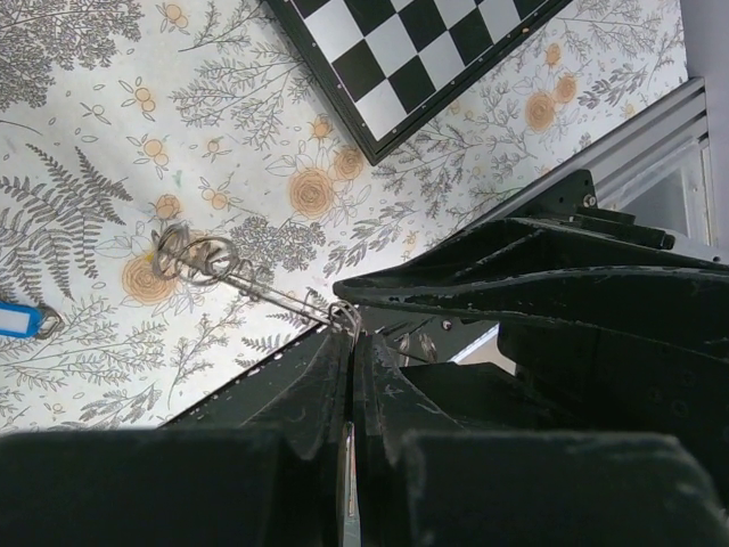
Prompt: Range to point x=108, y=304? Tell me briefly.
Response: Roughly 37.1cm.

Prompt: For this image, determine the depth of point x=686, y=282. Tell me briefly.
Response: Maybe 12.8cm.

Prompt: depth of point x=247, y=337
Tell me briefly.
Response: 42.7cm or so.

